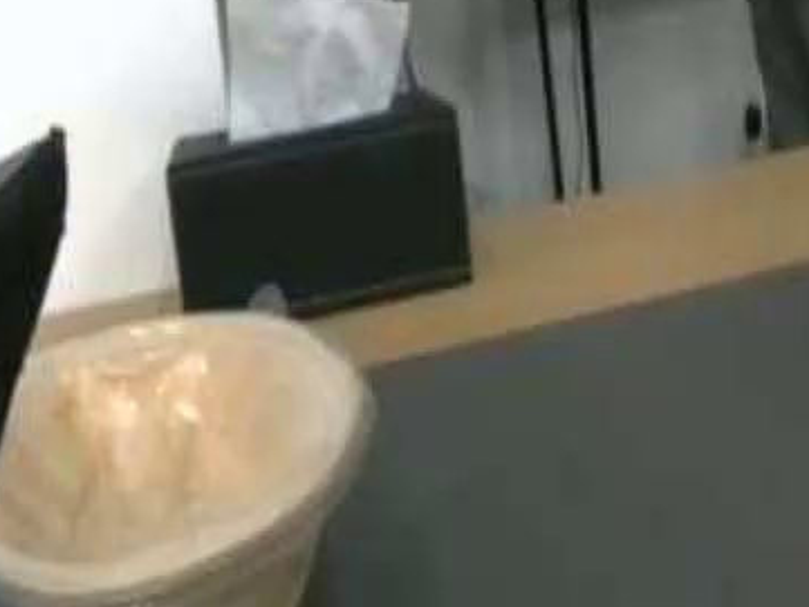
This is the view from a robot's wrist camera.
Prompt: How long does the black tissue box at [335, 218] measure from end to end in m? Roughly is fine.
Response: 0.20 meters

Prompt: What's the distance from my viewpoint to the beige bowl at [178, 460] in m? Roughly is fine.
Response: 0.47 meters

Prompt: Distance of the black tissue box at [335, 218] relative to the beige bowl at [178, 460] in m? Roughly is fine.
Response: 0.29 meters

